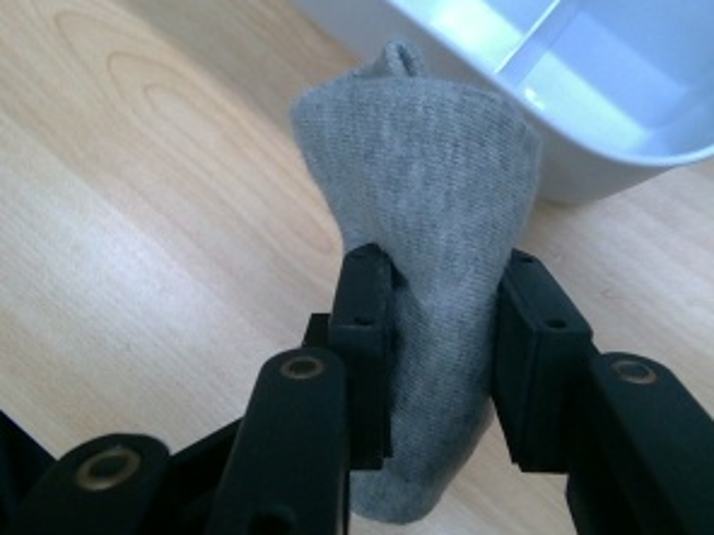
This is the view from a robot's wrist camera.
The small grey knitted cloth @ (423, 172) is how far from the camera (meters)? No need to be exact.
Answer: 0.07
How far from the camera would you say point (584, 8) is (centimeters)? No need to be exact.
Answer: 20
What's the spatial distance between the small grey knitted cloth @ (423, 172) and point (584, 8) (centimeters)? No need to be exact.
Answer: 18
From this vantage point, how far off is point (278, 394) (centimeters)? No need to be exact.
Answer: 6
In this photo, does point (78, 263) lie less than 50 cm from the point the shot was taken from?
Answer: Yes
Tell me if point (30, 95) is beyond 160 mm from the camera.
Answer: Yes
